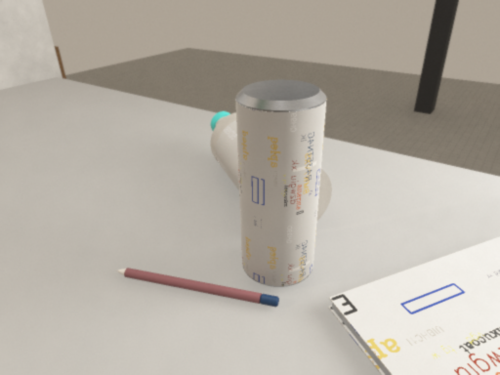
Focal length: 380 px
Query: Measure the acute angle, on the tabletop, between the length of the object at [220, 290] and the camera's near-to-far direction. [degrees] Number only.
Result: 74
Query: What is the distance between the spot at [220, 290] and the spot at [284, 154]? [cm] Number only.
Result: 11
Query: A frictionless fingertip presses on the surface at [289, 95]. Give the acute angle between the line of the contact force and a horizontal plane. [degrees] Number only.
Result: 90
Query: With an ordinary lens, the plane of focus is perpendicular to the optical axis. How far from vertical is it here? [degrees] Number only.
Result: 30
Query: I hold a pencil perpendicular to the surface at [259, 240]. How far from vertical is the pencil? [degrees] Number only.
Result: 90
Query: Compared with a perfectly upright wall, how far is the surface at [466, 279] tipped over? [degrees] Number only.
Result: 90
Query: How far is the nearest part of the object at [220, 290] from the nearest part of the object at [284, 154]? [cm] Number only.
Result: 1
